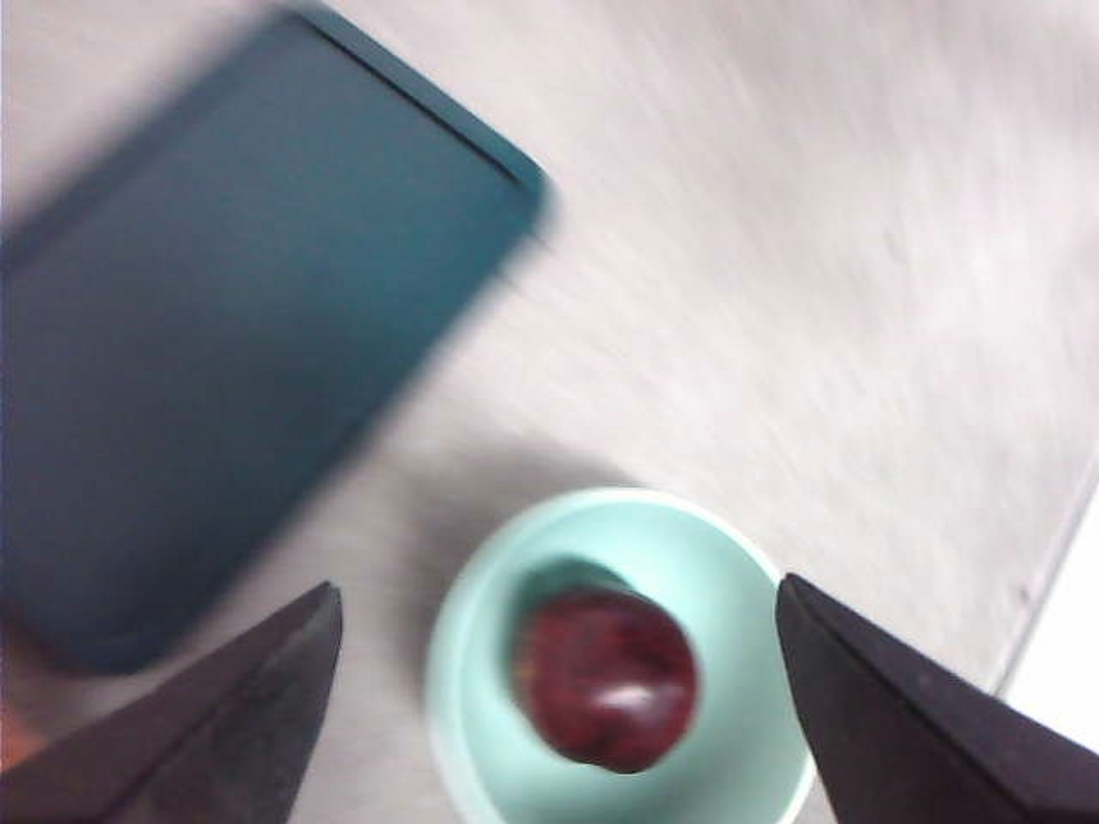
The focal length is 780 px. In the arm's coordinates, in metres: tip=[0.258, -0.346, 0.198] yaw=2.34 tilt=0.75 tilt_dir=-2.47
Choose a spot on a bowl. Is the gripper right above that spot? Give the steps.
Bowl: pixel (730, 575)
Going straight down, the gripper lands at: (527, 665)
Offset right in the picture ~ 0.070 m
Offset up in the picture ~ 0.031 m
Picture right, in the arm's axes = (cos(yaw), sin(yaw)) = (cos(2.34), sin(2.34)) = (-0.696, 0.718)
Picture up, in the arm's axes = (-sin(yaw), cos(yaw)) = (-0.718, -0.696)
Move = offset right * picture right + offset up * picture up = 0.070 * (-0.696, 0.718) + 0.031 * (-0.718, -0.696) = (-0.071, 0.029) m
Goal = tip + move = (0.258, -0.346) + (-0.071, 0.029) = (0.187, -0.317) m
Distance to move = sqrt((-0.071)**2 + 0.029**2) = 0.077 m
Lined up (within 0.02 m)? 0.077 >= 0.02, so no
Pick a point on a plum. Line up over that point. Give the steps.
Plum: pixel (605, 678)
Going straight down, the gripper lands at: (527, 665)
Offset right in the picture ~ 0.023 m
Offset up in the picture ~ -0.004 m
Picture right, in the arm's axes = (cos(yaw), sin(yaw)) = (cos(2.34), sin(2.34)) = (-0.696, 0.718)
Picture up, in the arm's axes = (-sin(yaw), cos(yaw)) = (-0.718, -0.696)
Move = offset right * picture right + offset up * picture up = 0.023 * (-0.696, 0.718) + (-0.004) * (-0.718, -0.696) = (-0.013, 0.019) m
Goal = tip + move = (0.258, -0.346) + (-0.013, 0.019) = (0.245, -0.327) m
Distance to move = sqrt((-0.013)**2 + 0.019**2) = 0.023 m
Already lined up (within 0.02 m)? 0.023 >= 0.02, so no
